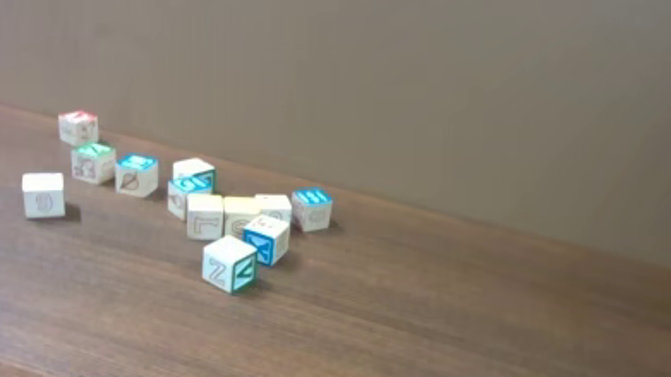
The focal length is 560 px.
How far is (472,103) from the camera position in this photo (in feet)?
1.921

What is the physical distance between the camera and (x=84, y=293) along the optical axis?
0.407 metres

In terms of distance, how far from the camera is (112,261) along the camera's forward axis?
0.450m

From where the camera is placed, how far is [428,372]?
0.381 metres

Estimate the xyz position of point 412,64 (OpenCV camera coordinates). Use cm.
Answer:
(8.2, -13.0, 58.8)

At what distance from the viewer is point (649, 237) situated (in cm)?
58.7

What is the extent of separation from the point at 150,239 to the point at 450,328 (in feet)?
0.870

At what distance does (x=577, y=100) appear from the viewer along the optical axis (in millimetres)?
557

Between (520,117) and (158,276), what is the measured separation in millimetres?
388

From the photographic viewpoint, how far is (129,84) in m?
0.682

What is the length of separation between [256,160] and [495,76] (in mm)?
291

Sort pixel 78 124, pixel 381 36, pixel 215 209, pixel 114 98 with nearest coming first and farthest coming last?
pixel 215 209 < pixel 381 36 < pixel 78 124 < pixel 114 98

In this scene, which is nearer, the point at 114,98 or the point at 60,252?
the point at 60,252

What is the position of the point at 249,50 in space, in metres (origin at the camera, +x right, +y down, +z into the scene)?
(-0.094, -0.152, 0.629)

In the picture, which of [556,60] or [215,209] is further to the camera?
[556,60]

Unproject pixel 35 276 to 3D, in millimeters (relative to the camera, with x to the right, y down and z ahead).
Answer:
(-220, 65, 418)

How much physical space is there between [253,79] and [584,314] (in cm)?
42.4

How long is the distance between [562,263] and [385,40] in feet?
0.973

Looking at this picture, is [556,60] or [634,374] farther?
[556,60]

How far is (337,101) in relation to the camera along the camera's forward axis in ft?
2.045

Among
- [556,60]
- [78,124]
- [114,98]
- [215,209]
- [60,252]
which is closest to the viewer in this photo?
[60,252]

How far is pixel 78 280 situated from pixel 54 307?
35 mm

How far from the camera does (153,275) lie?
0.441m
